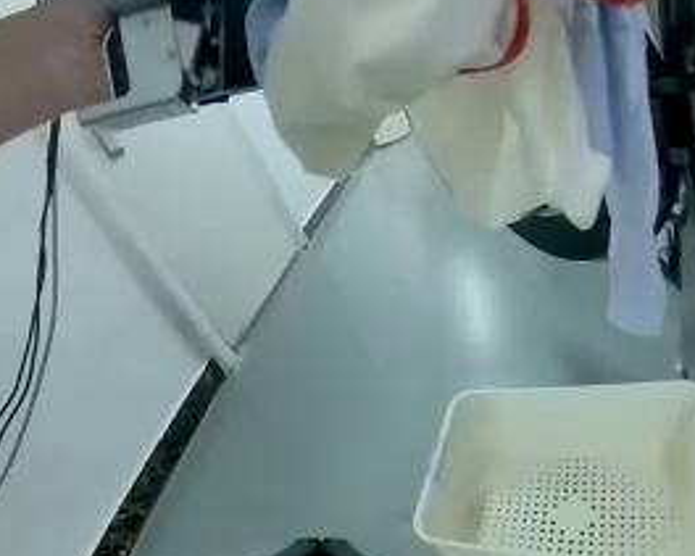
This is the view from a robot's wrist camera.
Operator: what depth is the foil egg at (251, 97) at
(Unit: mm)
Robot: Not found.
